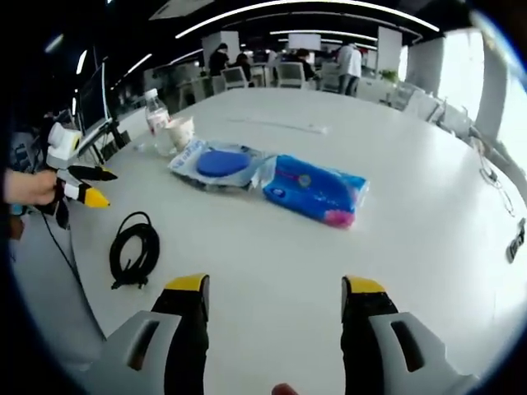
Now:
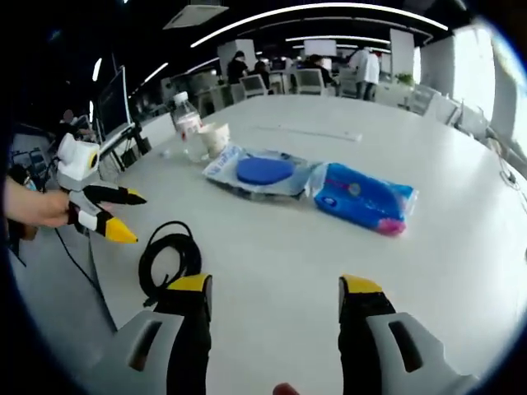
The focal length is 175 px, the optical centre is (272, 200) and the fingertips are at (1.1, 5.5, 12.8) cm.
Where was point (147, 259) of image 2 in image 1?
[117, 247]
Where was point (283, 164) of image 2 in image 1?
[241, 156]
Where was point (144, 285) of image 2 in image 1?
[113, 270]
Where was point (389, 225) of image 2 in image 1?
[337, 217]
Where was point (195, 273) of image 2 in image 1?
[155, 258]
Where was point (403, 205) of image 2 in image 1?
[354, 197]
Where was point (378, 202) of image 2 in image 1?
[329, 194]
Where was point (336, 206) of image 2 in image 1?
[284, 197]
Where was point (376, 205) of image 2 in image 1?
[327, 196]
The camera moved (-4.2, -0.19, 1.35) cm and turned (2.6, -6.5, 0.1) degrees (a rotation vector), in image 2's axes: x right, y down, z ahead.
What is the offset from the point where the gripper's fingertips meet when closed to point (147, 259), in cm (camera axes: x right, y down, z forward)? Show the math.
Same point in image 1: (117, 247)
Lens distortion: too large to triangulate
Depth ~ 19.3 cm
Right of the camera ~ -18.0 cm
Down from the camera ~ 8.5 cm
From the fingertips = (right, down, depth) - fingertips = (-18.0, 8.5, 19.3) - (1.1, 5.5, 12.8) = (-19.1, 3.0, 6.5) cm
Between the fingers? no
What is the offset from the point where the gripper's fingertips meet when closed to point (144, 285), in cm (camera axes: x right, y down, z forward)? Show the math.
Same point in image 1: (113, 270)
Lens distortion: too large to triangulate
Depth ~ 16.3 cm
Right of the camera ~ -16.9 cm
Down from the camera ~ 11.1 cm
From the fingertips = (right, down, depth) - fingertips = (-16.9, 11.1, 16.3) - (1.1, 5.5, 12.8) = (-18.0, 5.6, 3.5) cm
Between the fingers? no
